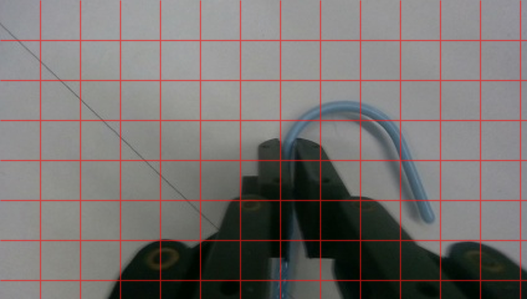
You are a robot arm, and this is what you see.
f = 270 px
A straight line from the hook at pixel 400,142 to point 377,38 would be 4.5 centimeters long.
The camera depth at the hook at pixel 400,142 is 11.0 centimeters.
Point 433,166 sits 11.0 centimeters from the camera.
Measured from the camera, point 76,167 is 11.5 centimeters away.
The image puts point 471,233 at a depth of 10.7 centimeters.
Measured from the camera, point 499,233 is 10.6 centimeters away.
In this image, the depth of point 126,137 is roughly 11.5 centimeters.
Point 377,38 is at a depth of 11.5 centimeters.
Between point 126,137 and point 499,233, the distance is 15.8 centimeters.
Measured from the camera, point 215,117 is 11.5 centimeters away.
